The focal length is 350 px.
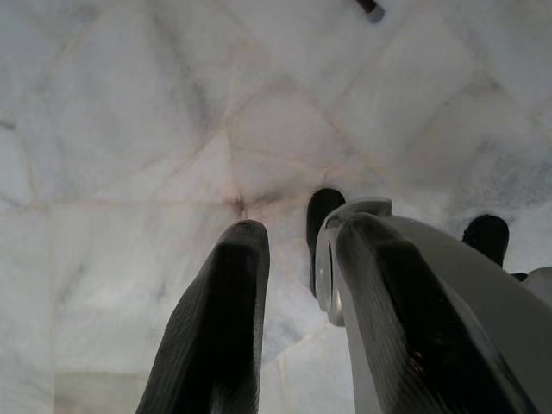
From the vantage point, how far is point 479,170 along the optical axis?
2.042 feet

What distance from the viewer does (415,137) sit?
626 mm

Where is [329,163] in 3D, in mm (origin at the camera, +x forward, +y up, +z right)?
(635, 78, 92)

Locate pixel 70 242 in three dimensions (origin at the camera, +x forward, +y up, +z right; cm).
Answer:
(67.0, -6.8, -39.5)

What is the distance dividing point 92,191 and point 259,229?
66.5cm

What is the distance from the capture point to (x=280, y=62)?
637 millimetres

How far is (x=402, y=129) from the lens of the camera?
0.63 metres

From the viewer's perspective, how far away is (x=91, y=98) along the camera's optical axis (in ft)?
2.15

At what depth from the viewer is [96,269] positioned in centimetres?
67.0

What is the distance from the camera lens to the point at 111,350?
0.68 m

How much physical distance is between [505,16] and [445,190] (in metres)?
0.32

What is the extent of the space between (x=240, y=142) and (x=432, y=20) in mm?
405

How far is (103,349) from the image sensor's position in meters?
0.68

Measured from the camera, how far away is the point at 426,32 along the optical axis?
2.048 ft

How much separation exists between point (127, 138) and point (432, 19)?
592 mm

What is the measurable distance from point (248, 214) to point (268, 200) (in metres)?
0.04

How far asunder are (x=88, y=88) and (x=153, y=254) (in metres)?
0.33

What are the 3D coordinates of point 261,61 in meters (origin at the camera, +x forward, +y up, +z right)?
(0.639, 0.263, -0.030)
